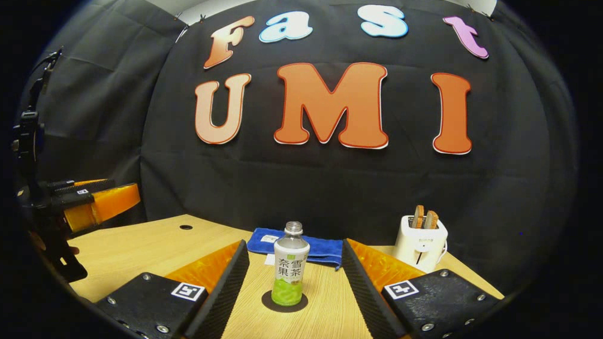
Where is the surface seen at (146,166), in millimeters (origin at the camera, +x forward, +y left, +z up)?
(752, 781, 3)

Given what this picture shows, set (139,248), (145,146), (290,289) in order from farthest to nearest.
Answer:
(145,146), (139,248), (290,289)

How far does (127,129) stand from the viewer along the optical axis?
662 millimetres

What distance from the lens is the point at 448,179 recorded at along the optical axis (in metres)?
0.52

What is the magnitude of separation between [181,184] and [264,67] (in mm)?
672

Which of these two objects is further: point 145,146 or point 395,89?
point 145,146

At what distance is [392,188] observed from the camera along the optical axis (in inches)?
23.14

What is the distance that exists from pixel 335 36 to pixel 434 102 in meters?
0.48

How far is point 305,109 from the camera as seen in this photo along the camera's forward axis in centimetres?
63.8

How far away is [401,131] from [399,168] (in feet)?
0.45

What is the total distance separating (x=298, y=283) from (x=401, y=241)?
0.28 m

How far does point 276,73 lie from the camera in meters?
0.66

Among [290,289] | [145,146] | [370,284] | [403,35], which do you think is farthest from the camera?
[145,146]

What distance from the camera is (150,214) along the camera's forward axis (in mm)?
744

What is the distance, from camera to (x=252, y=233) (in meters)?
0.71

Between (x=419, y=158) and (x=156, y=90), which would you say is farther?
(x=156, y=90)

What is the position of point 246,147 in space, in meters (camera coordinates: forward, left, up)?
(0.696, 0.206, 0.094)

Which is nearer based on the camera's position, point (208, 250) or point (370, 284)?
point (370, 284)

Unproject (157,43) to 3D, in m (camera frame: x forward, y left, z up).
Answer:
(0.732, 0.947, 0.936)

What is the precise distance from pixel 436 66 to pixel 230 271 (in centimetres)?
85.2

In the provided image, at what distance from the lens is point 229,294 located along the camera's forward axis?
0.282ft

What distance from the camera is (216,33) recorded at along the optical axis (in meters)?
0.74

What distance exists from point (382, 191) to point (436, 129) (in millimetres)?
309
